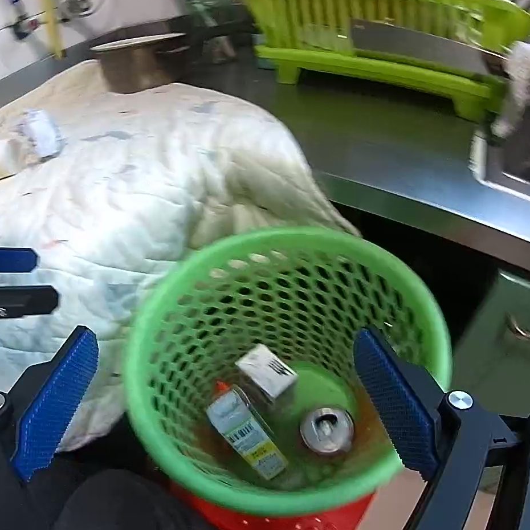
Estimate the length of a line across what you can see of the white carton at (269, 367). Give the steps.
Real size: about 3.1 cm
Edges: (254, 384), (278, 358)
Size in the image = sqrt((278 - 254)^2 + (384 - 358)^2) = 35 px
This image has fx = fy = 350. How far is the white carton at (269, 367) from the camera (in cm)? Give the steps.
Distance = focal length * real size / size in the image = 350 * 3.1 / 35 = 31.0 cm
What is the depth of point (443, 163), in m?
0.306
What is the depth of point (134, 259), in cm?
32.1
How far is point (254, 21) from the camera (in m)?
0.483
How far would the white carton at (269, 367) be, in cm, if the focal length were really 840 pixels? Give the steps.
Distance = focal length * real size / size in the image = 840 * 3.1 / 35 = 74.4 cm
